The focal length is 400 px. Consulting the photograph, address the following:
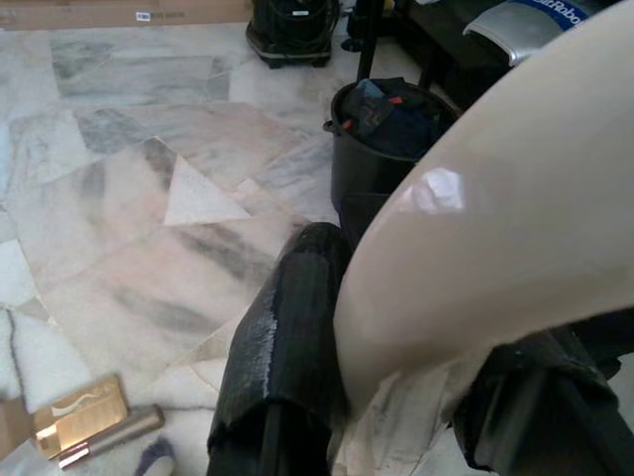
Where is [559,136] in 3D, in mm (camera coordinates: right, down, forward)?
(33, -13, 55)

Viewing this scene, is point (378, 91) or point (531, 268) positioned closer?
point (531, 268)

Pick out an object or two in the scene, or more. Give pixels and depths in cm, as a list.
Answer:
- gold box (84,415): 69.6 cm

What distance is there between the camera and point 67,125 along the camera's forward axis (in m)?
1.184

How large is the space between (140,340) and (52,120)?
79.4cm

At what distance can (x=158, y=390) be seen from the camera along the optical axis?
2.468ft

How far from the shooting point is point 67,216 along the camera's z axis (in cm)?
98.0

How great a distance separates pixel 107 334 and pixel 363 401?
0.878 metres

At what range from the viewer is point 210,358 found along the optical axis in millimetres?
799

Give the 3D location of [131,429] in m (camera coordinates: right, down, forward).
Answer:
(-0.322, 0.342, 0.689)

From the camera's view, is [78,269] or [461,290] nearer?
[461,290]

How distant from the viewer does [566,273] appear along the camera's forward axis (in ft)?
0.204

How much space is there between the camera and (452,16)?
0.836 m

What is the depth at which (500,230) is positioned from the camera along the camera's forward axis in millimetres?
63

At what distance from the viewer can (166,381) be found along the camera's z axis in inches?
30.07

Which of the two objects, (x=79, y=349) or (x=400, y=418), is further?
(x=79, y=349)

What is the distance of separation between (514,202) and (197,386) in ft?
2.645

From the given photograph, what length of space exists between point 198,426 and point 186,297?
27.0 centimetres
